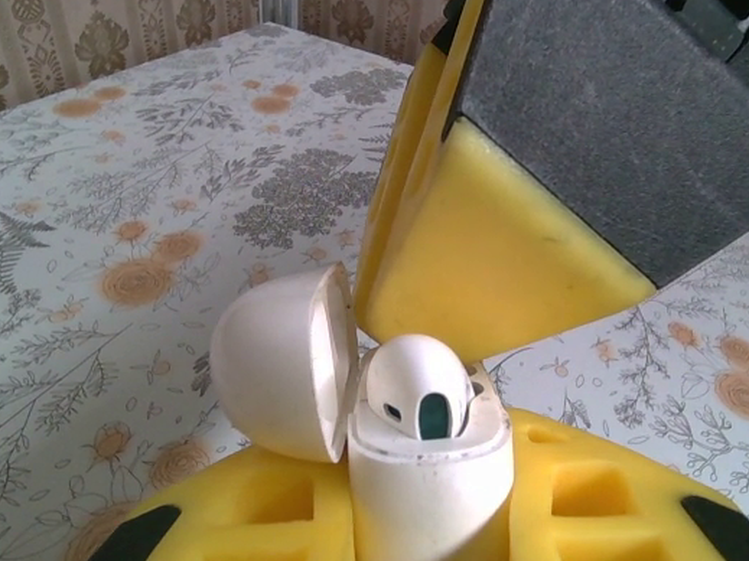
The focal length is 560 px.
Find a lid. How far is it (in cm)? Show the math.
Pixel: (285, 355)
Edge pixels: (283, 277), (283, 455)
Size in the image = 455 - 277 = 178 px
Actual size ~ 2.1 cm
Depth = focal length * actual size / size in the image = 560 * 2.1 / 178 = 6.6 cm
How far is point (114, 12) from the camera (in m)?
0.60
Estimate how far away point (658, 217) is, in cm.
7.5
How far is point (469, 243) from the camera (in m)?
0.08
